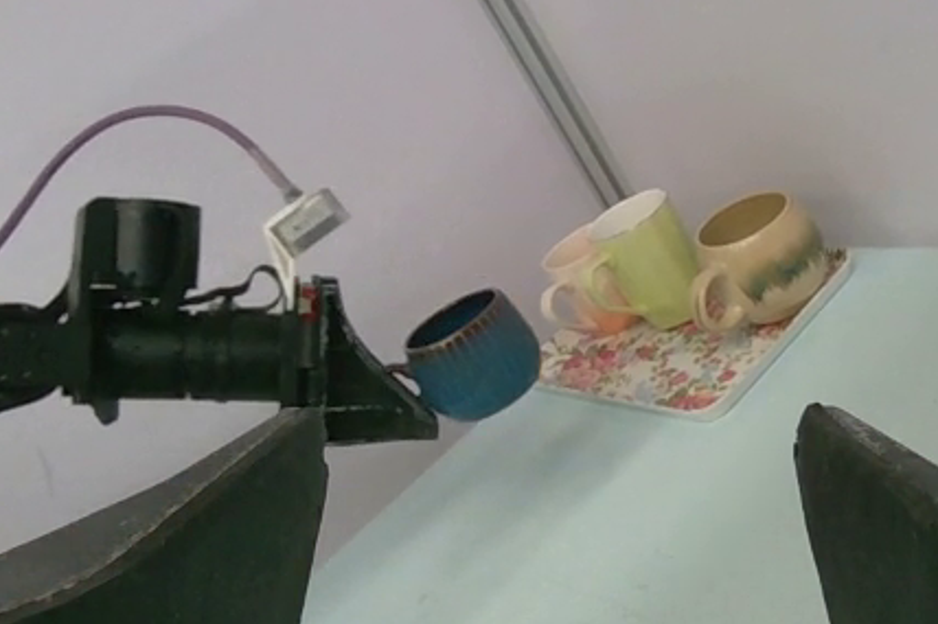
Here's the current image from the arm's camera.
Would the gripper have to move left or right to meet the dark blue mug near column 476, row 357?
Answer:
Left
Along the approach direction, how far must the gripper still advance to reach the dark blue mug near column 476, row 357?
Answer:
About 272 mm
